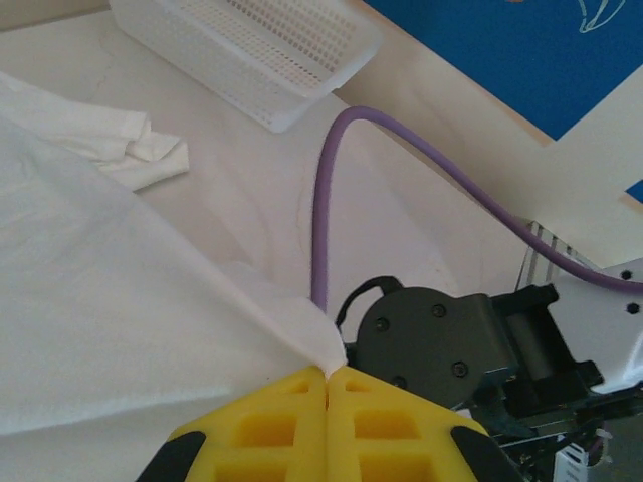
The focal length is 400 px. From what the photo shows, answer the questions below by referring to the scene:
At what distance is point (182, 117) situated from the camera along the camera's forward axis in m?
0.496

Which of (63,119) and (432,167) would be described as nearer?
(63,119)

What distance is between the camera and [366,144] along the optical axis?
60.9 cm

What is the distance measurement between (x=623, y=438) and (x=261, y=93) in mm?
611

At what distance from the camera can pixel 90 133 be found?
43.3cm

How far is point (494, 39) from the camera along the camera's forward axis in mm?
540

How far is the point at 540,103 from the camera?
0.560m

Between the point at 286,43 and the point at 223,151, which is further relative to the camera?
the point at 286,43

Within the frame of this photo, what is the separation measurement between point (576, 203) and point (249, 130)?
0.514 metres

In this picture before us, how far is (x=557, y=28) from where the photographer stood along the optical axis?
1.643 ft

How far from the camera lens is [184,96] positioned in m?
0.518

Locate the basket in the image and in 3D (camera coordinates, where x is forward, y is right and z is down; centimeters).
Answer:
(261, 45), at (63.3, -9.7, -31.4)

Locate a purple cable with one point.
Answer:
[327,211]

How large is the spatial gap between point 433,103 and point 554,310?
0.495 m

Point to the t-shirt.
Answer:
(121, 301)

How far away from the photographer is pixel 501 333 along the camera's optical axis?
0.173 metres

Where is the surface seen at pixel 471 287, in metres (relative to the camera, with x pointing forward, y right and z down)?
(0.525, 0.199, 0.063)

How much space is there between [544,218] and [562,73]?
0.234 metres

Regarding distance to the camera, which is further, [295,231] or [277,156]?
[277,156]

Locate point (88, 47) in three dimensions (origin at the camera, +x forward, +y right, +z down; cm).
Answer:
(50.1, -29.9, -24.7)
